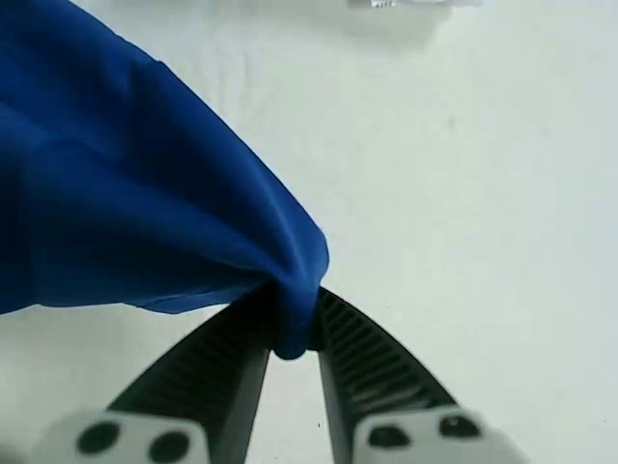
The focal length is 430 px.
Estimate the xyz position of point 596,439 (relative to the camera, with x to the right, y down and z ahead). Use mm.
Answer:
(189, 140, 294)

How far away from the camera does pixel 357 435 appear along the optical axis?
0.074 meters

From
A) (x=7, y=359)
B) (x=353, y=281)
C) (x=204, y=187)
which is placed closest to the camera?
(x=204, y=187)

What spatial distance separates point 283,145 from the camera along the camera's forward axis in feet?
0.700

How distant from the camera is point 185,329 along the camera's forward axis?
205mm

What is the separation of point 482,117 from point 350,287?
0.123 meters

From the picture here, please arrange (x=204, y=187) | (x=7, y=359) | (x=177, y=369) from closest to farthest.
(x=177, y=369), (x=204, y=187), (x=7, y=359)

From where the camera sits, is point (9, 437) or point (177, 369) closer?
point (177, 369)

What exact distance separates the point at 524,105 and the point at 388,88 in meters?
0.089

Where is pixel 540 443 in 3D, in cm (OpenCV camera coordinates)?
(14.1, 13.4, 27.8)

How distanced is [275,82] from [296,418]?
16.8cm

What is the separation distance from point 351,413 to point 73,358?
0.516ft

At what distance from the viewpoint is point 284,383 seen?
0.221 meters

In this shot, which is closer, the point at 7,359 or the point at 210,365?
the point at 210,365

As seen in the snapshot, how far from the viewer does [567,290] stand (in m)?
0.277

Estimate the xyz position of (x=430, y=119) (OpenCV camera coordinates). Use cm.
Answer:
(6.1, -6.2, 23.8)

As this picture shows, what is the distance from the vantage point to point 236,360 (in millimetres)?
98

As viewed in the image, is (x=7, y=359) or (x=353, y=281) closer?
(x=7, y=359)

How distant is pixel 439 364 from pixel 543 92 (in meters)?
0.173

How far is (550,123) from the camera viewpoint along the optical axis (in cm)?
26.5

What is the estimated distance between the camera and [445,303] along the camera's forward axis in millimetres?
249

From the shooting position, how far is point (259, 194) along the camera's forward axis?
0.131 m
